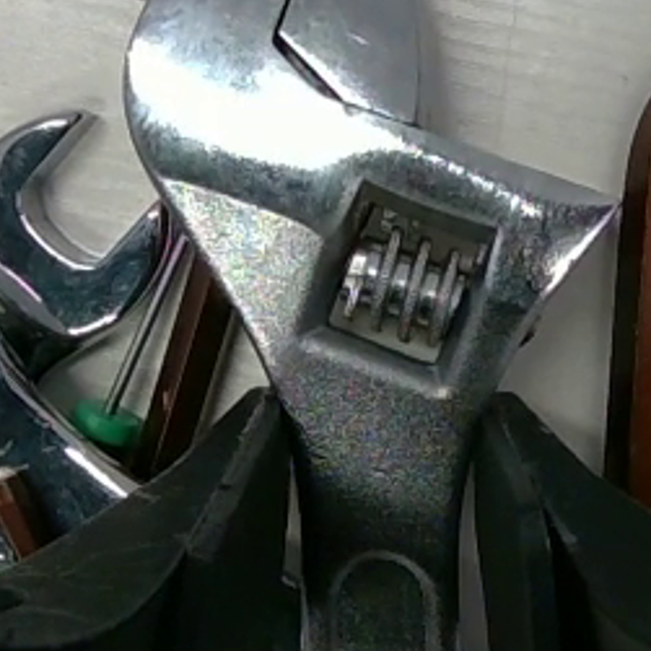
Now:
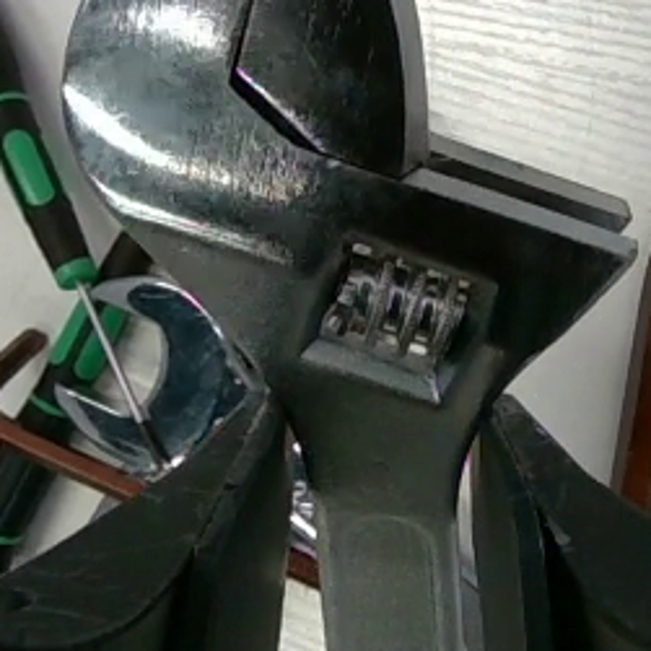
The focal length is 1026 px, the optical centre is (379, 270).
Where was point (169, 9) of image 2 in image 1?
moved
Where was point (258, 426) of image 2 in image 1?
on the gripper
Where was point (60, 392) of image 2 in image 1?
out of view
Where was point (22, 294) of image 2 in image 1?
out of view
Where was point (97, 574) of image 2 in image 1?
on the gripper
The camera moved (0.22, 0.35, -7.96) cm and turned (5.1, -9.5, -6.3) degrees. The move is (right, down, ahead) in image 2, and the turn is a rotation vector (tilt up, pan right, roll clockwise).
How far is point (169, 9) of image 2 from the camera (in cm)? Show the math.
Match in image 1: it moved, so can't triangulate
Depth: about 10.9 cm
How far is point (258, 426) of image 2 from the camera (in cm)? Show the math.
Match in image 1: it moves with the camera, so can't triangulate
Depth: about 12.2 cm
